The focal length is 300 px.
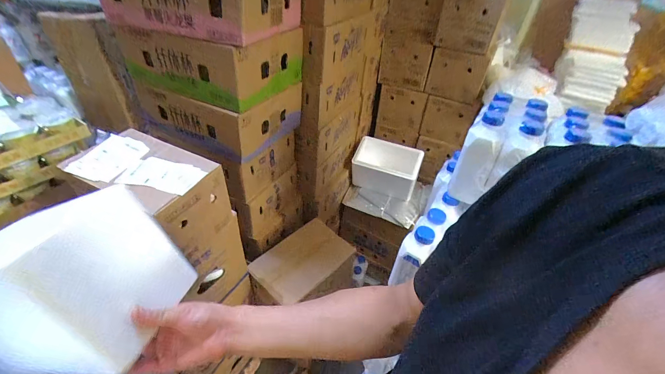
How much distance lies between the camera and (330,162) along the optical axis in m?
1.212

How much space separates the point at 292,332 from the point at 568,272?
32.1 cm

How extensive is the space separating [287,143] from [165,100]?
381 millimetres

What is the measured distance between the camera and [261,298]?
1027 millimetres

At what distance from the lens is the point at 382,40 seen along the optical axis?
1.155 m

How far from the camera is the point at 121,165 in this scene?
2.135ft

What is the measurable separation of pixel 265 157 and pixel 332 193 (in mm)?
488

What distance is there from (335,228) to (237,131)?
0.801 meters

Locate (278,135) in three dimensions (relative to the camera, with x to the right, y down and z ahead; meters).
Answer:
(-0.177, -0.171, 0.994)

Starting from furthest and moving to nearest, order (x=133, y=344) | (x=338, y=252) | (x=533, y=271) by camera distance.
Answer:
(x=338, y=252)
(x=133, y=344)
(x=533, y=271)

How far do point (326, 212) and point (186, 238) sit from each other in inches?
31.04

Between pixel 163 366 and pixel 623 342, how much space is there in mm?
444

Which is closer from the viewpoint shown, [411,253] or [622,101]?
[411,253]

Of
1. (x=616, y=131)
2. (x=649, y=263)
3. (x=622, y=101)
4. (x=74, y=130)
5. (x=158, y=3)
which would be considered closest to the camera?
(x=649, y=263)

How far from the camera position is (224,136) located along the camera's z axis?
2.707ft

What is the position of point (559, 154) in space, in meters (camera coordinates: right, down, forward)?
(0.171, -0.024, 0.227)

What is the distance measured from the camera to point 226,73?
714mm

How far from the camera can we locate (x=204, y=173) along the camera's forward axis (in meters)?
0.636

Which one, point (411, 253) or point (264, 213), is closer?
point (411, 253)

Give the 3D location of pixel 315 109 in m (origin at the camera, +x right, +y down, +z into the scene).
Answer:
(-0.060, -0.268, 1.040)

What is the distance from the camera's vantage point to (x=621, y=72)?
1.566 metres

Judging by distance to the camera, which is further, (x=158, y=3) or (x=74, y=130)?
(x=74, y=130)

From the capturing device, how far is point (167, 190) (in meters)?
0.595
